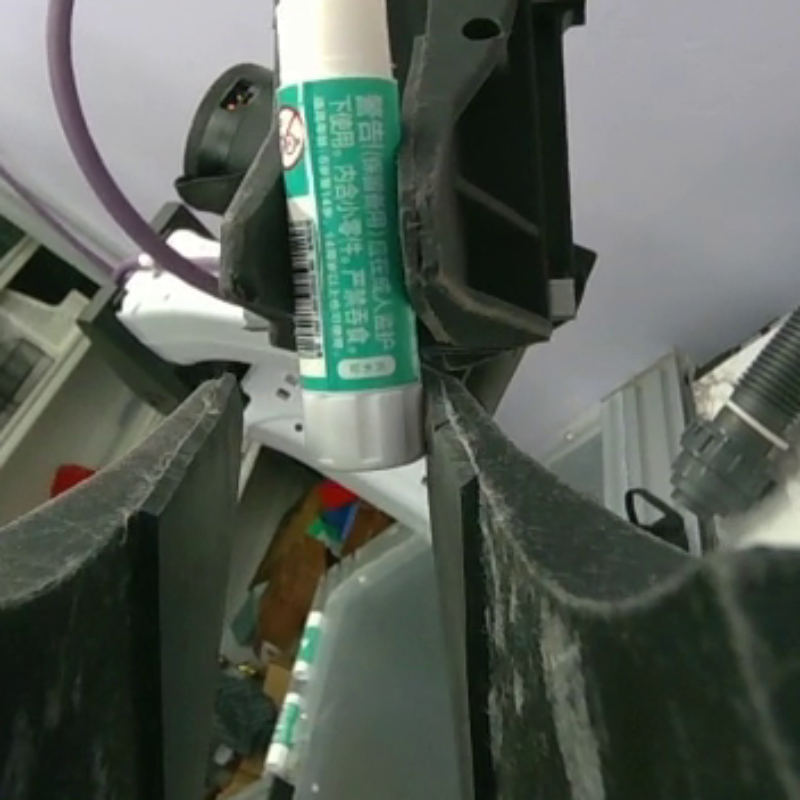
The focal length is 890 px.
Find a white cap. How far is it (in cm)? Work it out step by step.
Pixel: (330, 21)
Endpoints: (275, 26), (386, 18)
Apparent span = √((386 − 275)² + (26 − 18)²) = 111 px
Physical span ≈ 1.7 cm
Depth = focal length × physical span / apparent span = 890 × 1.7 / 111 = 13.6 cm
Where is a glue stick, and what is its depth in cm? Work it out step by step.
Pixel: (355, 339)
Endpoints: (289, 221), (395, 213)
Apparent span = √((395 − 289)² + (221 − 213)²) = 106 px
Physical span ≈ 1.6 cm
Depth = focal length × physical span / apparent span = 890 × 1.6 / 106 = 13.4 cm
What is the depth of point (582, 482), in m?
0.815
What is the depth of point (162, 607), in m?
0.094
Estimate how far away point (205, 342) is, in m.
0.500
